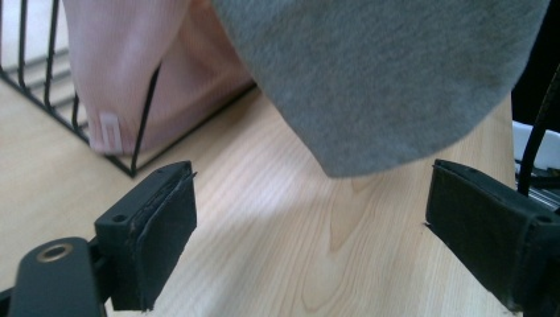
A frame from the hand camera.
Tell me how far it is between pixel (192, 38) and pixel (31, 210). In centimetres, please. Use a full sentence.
Taking depth into account, pixel (192, 38) and pixel (31, 210) are 15 cm apart.
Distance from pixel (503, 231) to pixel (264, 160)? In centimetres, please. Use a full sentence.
A string stretched from pixel (264, 160) to pixel (503, 231) would measure 18 cm.
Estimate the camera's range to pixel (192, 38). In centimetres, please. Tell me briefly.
The picture puts pixel (192, 38) at a depth of 19 cm.
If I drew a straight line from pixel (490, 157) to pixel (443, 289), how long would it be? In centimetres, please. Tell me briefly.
Pixel (490, 157) and pixel (443, 289) are 17 cm apart.
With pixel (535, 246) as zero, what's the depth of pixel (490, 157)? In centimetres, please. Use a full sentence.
With pixel (535, 246) set to zero depth, pixel (490, 157) sits at 23 cm.
